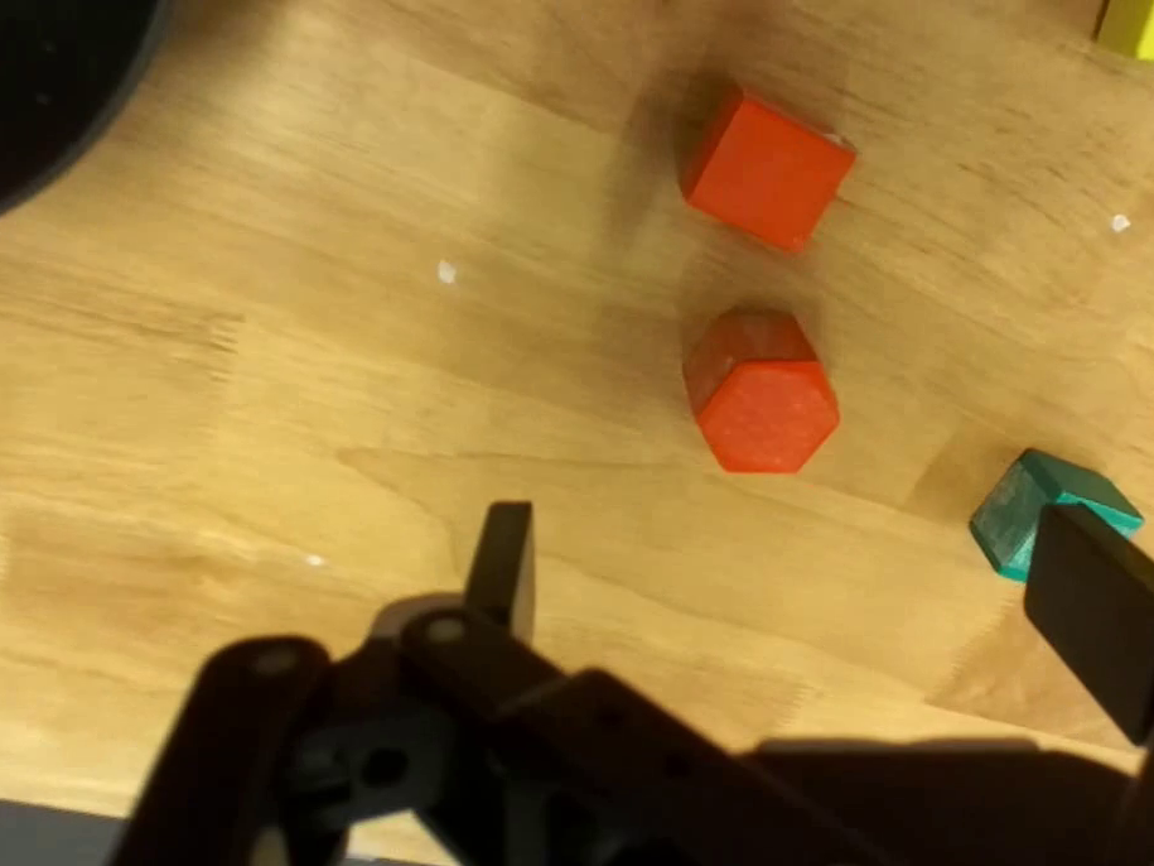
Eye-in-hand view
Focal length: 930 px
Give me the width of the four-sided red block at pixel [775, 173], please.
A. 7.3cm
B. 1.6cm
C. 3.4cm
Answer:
C
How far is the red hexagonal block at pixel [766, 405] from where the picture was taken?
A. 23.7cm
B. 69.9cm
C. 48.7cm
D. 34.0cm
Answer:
A
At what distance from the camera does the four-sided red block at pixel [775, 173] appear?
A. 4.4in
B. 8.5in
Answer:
B
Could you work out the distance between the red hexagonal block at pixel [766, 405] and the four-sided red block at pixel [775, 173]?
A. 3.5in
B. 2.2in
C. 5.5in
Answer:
B
